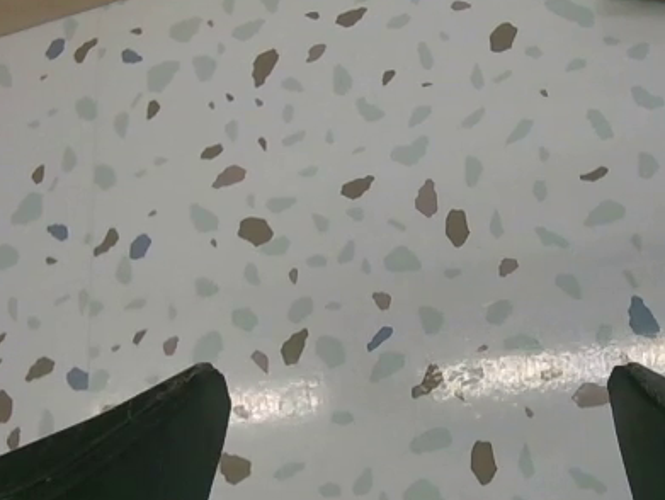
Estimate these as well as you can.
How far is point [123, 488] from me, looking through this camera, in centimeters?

About 10.1 centimeters

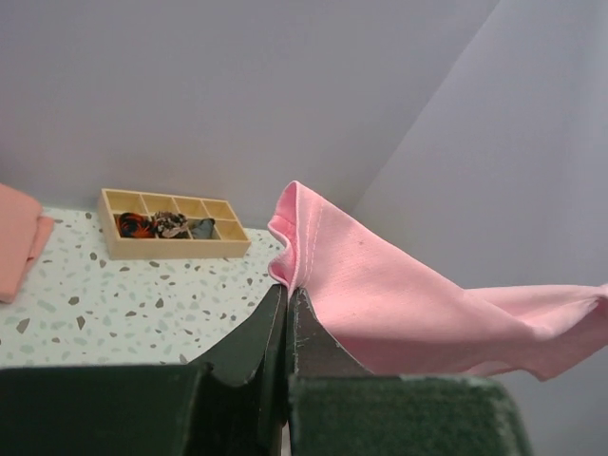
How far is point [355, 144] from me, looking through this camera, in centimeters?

About 106.1 centimeters

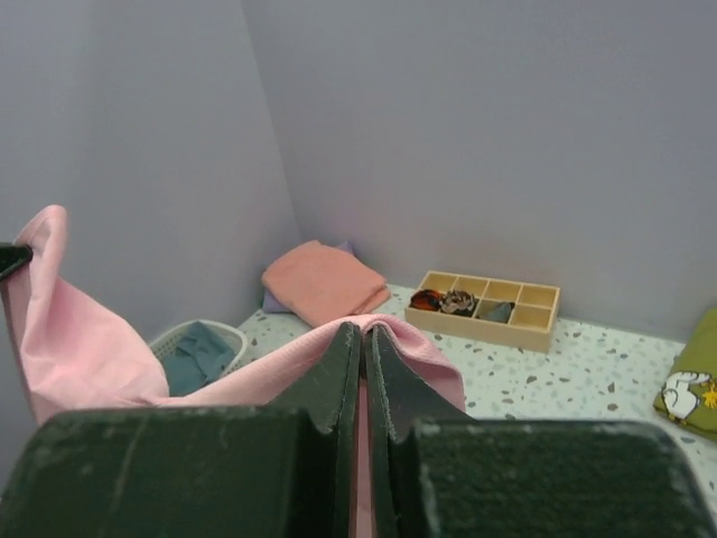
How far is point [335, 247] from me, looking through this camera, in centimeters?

About 127.0 centimeters

